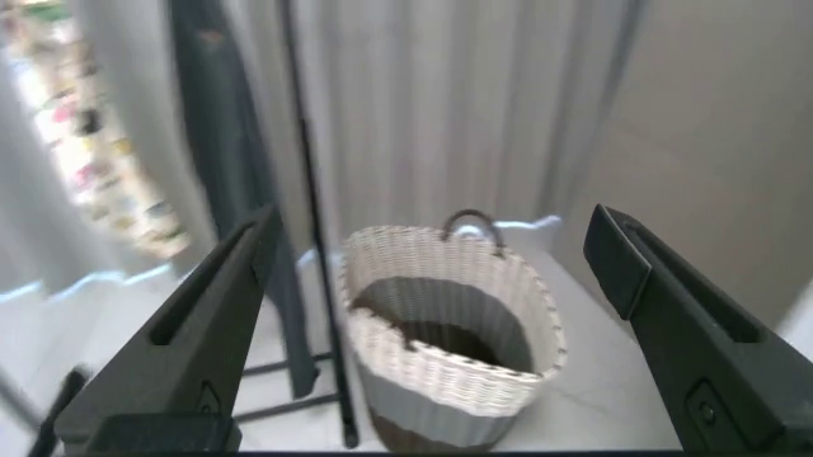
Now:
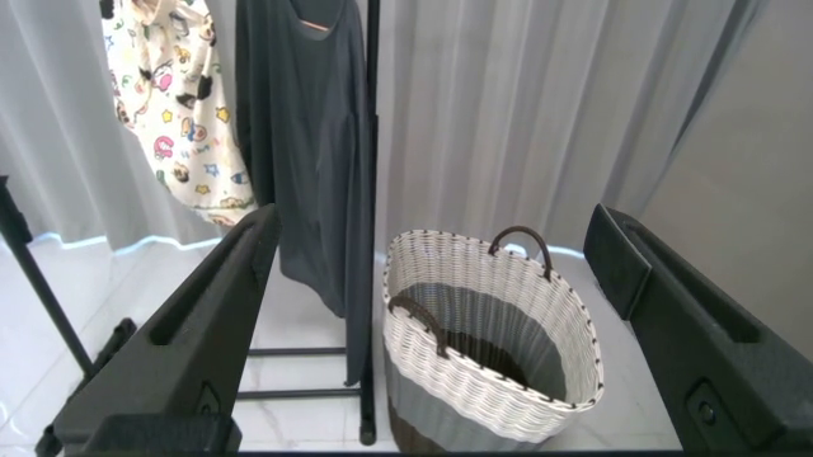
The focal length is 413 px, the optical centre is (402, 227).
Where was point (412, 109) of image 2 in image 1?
[347, 106]
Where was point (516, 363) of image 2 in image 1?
[483, 342]
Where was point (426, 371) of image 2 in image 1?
[396, 367]
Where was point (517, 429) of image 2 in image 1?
[491, 407]
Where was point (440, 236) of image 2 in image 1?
[392, 230]
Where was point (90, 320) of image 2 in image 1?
[34, 375]
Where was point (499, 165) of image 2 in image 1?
[442, 151]
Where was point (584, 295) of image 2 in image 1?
[538, 266]
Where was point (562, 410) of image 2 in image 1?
[530, 381]
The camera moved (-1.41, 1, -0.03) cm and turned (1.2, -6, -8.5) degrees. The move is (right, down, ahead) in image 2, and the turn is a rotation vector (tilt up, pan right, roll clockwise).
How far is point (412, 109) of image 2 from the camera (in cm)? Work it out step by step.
In image 1: (347, 106)
Lens distortion: small
With the camera's turn undone = (347, 106) rotated by (-1.2, 6, 8.5) degrees = (408, 113)
Disparity in x = 408 - 412 = -4 px, too small to triangulate
Depth by eye ≈ 139.1 cm
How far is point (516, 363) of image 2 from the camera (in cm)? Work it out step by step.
In image 1: (483, 342)
Lens distortion: small
With the camera's turn undone = (483, 342) rotated by (-1.2, 6, 8.5) degrees = (510, 369)
Disparity in x = 510 - 516 = -6 px, too small to triangulate
Depth by eye ≈ 101.6 cm
